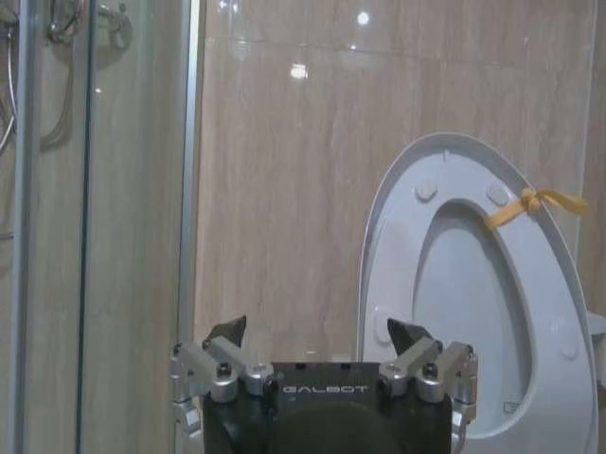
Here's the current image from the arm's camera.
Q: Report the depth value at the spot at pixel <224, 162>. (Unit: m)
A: 0.830m
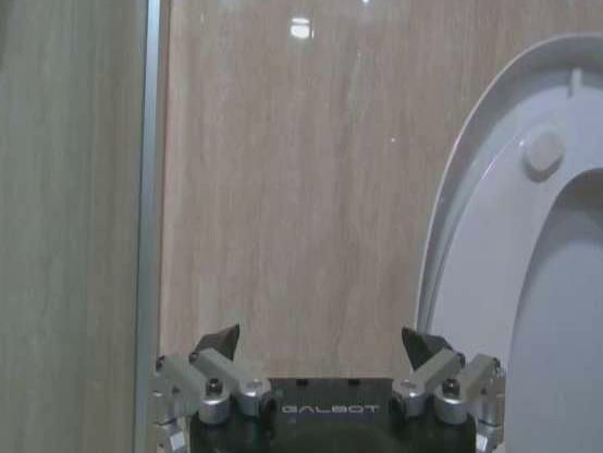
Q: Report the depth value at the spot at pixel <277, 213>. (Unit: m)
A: 0.691m
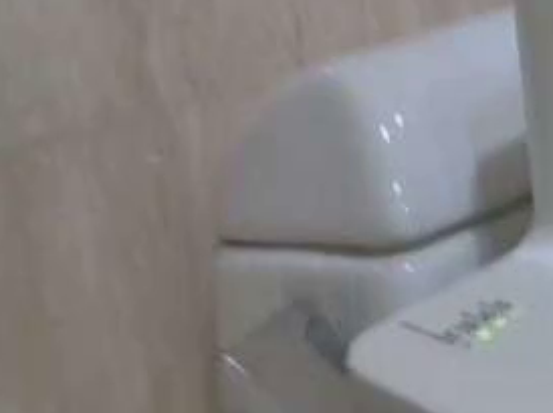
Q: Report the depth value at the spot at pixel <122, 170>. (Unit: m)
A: 0.349m
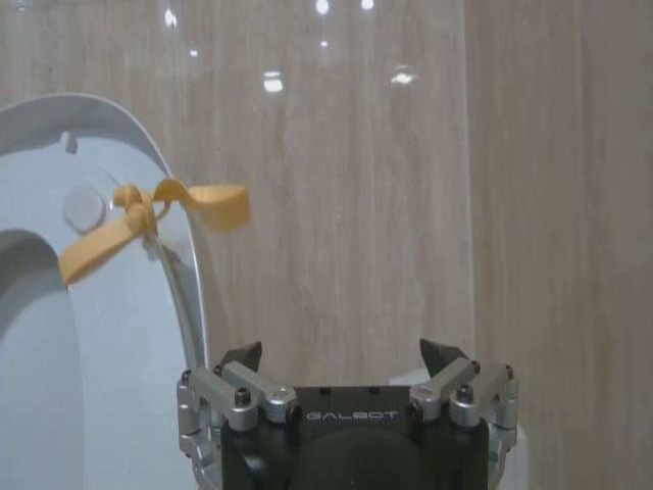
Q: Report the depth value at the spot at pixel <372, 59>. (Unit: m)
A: 0.527m
